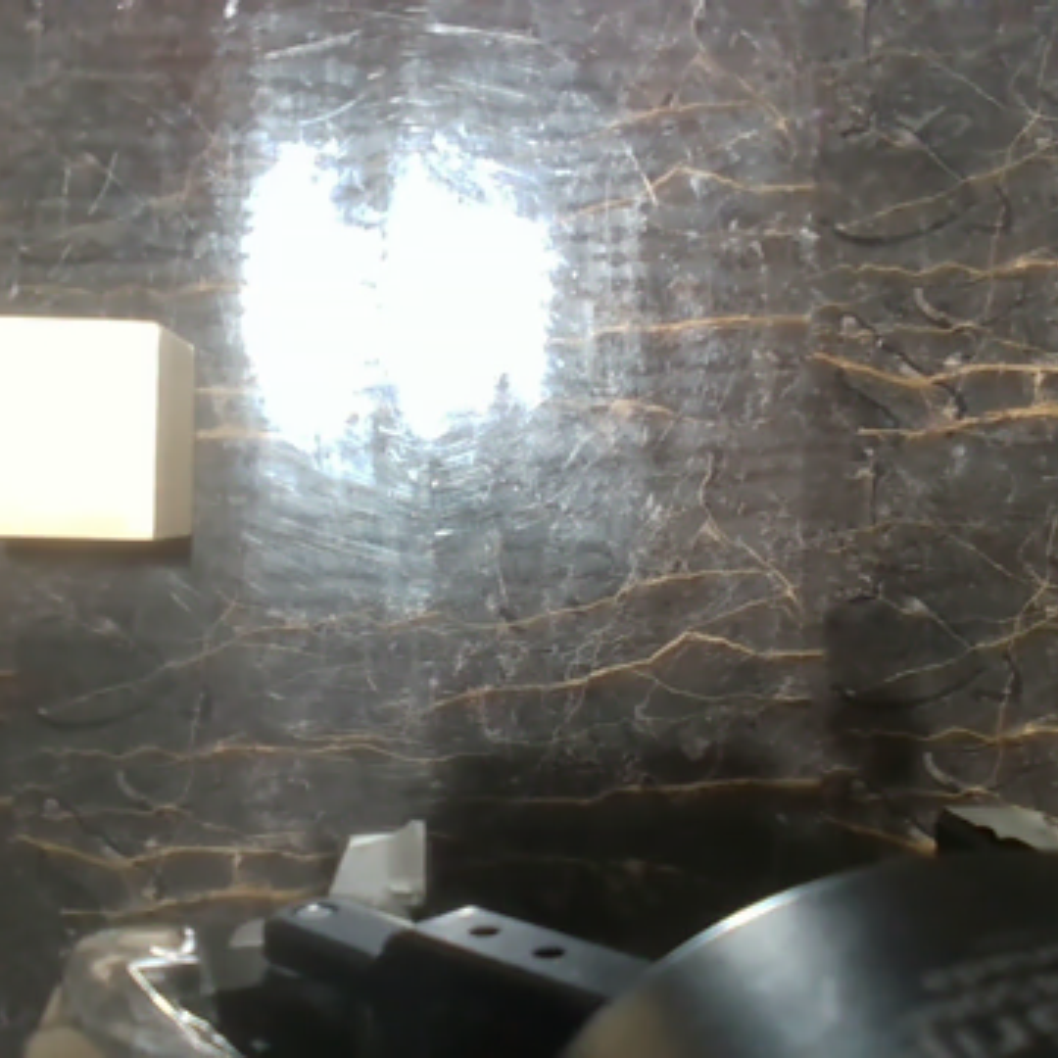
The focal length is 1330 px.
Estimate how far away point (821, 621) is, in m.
0.425
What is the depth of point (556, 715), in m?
0.425
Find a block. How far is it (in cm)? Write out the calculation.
Position in the image: (66, 386)
Endpoints: (69, 318), (69, 539)
Span in the image = 539 - 318 = 221 px
Actual span ≈ 6.0 cm
Distance = focal length * actual span / span in the image = 1330 * 6.0 / 221 = 36.1 cm
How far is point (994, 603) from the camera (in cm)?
42.5
